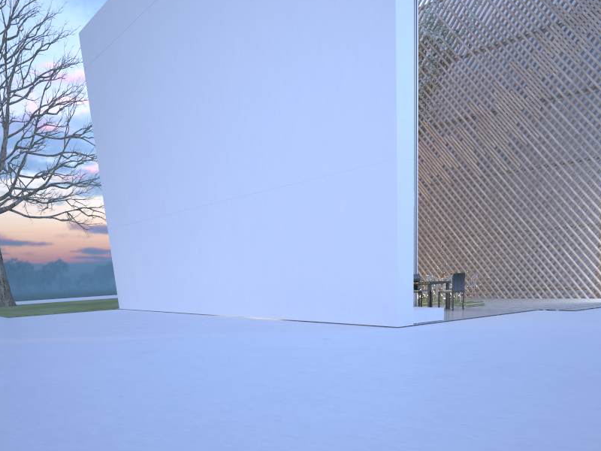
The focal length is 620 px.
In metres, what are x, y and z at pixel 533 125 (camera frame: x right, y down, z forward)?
(3.06, -1.22, 9.18)

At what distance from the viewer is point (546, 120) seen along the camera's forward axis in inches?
356

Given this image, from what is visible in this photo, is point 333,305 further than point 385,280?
Yes

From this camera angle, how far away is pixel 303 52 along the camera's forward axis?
22.7 ft

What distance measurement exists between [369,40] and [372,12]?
0.19 m

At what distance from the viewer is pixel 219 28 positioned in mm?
8255

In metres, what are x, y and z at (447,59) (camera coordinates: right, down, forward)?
(2.12, -2.19, 10.39)

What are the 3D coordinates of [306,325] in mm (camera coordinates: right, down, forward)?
(60, 962, 6515)

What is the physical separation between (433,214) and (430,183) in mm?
447

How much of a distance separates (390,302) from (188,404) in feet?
11.0

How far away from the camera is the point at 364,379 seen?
10.3 feet

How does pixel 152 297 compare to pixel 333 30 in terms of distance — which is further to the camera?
pixel 152 297

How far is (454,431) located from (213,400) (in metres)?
1.21

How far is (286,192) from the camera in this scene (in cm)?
720

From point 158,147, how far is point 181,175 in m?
0.80

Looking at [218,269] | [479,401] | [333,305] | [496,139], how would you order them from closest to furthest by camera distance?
[479,401], [333,305], [218,269], [496,139]

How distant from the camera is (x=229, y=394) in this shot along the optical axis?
2.91 m

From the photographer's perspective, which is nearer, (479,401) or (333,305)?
(479,401)

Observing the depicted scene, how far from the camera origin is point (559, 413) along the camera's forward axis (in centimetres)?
218

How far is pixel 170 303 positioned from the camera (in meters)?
9.99

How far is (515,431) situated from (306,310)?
5.01 metres

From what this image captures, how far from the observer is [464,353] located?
386 cm

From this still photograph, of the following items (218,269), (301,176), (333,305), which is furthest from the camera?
(218,269)
